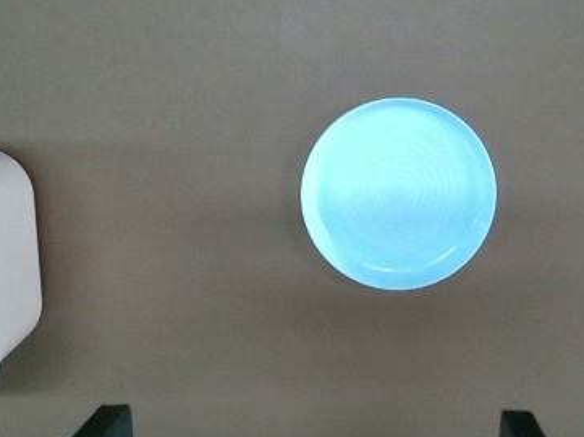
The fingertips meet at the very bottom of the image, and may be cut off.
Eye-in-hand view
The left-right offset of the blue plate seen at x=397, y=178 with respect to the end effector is 0.05 m right.
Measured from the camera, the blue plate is 0.60 m away.
